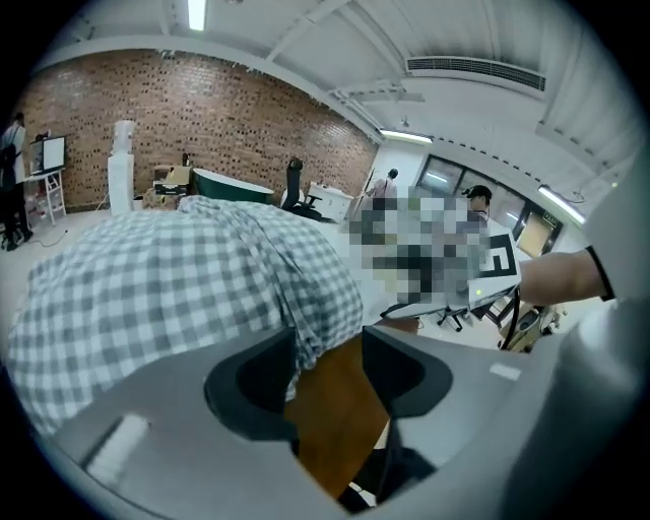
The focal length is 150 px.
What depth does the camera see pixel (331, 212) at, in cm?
390.7 cm
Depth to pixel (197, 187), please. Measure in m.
1.701 m
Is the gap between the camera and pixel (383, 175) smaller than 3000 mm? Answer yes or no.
no
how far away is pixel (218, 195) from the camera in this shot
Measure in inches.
71.2 in
